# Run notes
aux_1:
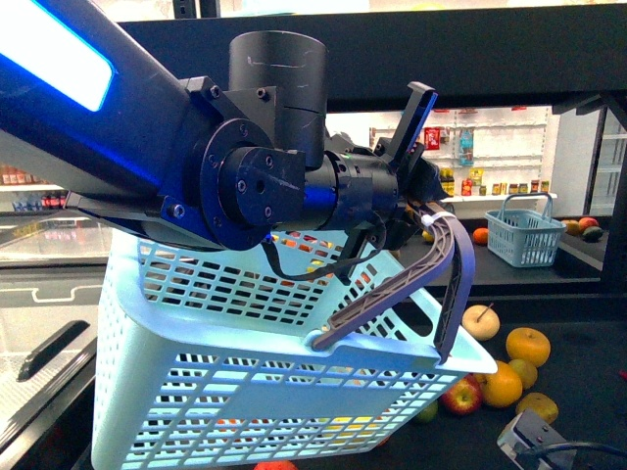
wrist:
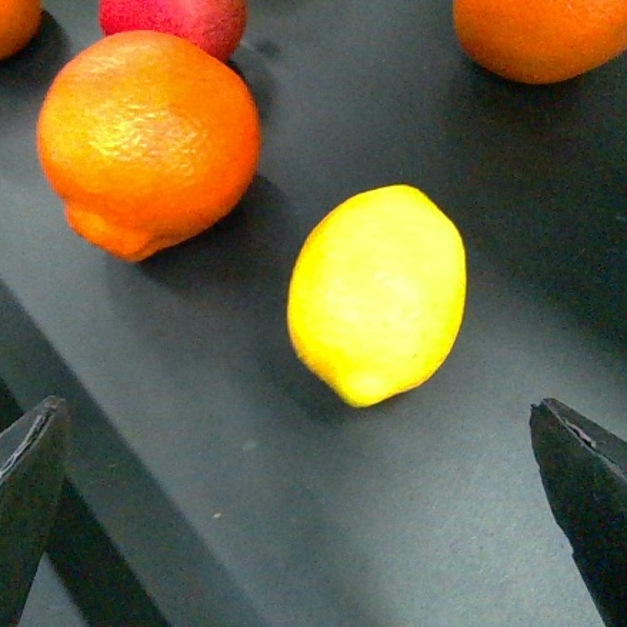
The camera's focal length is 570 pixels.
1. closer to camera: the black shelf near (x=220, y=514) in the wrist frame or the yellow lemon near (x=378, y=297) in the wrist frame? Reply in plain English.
The black shelf near (x=220, y=514) in the wrist frame and the yellow lemon near (x=378, y=297) in the wrist frame differ in depth, and the closer of them is the yellow lemon.
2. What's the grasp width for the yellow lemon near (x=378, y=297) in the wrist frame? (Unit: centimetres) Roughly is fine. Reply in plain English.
To fit around the yellow lemon near (x=378, y=297) in the wrist frame, the fingers should spread 8 centimetres.
